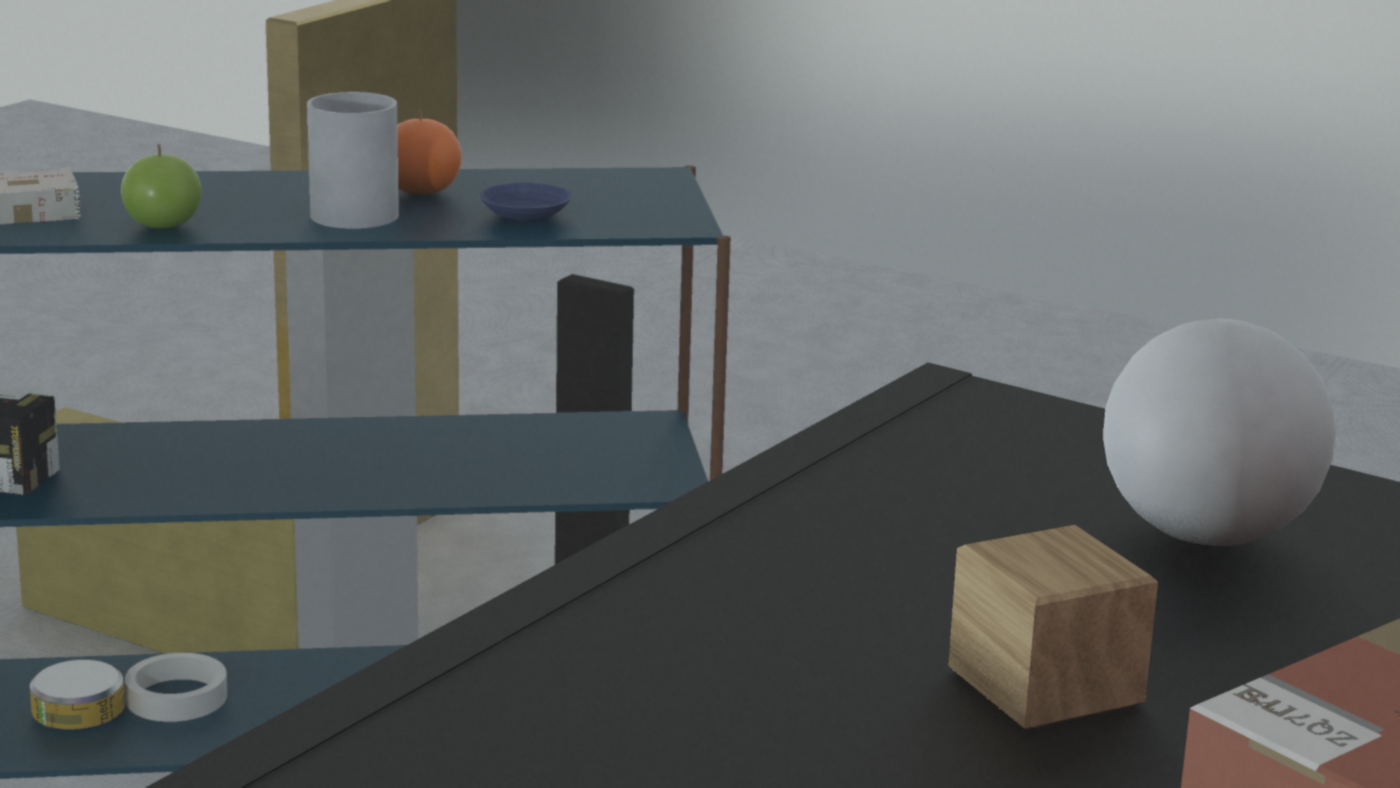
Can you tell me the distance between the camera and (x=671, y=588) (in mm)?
579

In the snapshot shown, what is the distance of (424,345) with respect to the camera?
3.85 meters

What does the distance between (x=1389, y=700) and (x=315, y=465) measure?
74.12 inches

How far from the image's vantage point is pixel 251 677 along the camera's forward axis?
2.37 metres

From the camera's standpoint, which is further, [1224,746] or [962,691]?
[962,691]

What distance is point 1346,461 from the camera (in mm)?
4323

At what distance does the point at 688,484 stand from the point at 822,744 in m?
1.71

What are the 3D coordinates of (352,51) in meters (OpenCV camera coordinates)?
(-0.506, -0.499, 3.533)

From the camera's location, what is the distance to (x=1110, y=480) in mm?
650

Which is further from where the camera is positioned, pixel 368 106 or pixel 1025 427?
pixel 368 106

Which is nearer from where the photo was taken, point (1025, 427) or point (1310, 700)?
point (1310, 700)

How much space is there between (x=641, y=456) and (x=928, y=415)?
1590 mm

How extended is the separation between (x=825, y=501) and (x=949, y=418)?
2.87 inches

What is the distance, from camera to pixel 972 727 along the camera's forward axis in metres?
0.52

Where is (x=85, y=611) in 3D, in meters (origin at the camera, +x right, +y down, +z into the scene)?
(-0.899, 0.318, 3.549)

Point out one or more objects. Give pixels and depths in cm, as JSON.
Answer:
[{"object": "cube", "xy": [1052, 625], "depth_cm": 51.0}]

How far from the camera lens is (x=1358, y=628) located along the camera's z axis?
57.0cm

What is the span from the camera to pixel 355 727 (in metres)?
0.51
